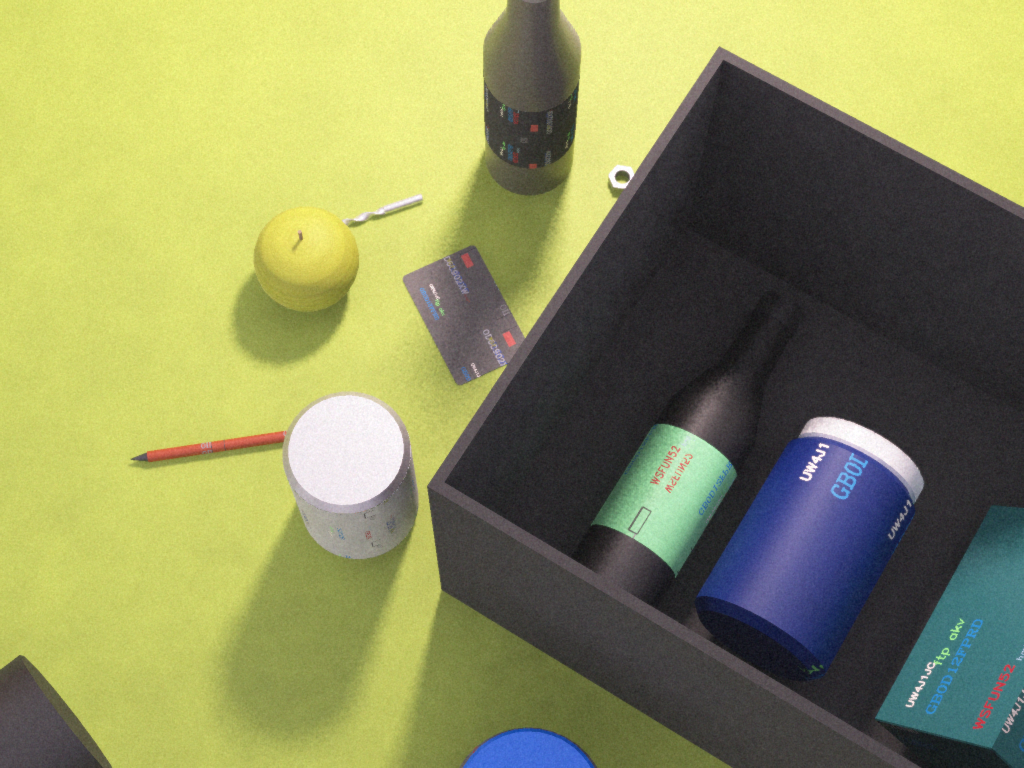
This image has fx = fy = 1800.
The camera's distance to the bottle at [688, 461] comes out to 108 centimetres.
Judging by eye, the nut at [616, 173] is 121 centimetres from the camera.
The range from the camera to point [77, 90] is 124 centimetres.
The camera's distance to the jar at [811, 548] comes out to 103 centimetres.
